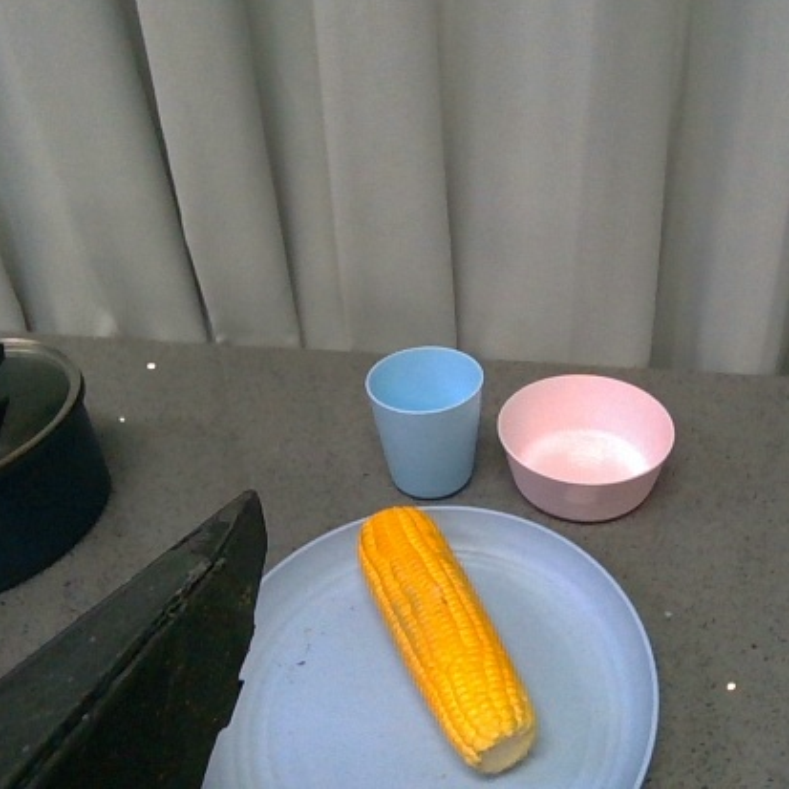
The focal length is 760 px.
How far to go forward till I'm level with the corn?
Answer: Approximately 15.6cm.
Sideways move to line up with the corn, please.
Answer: Left by 2.8cm.
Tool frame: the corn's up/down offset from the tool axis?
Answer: Down by 24.0cm.
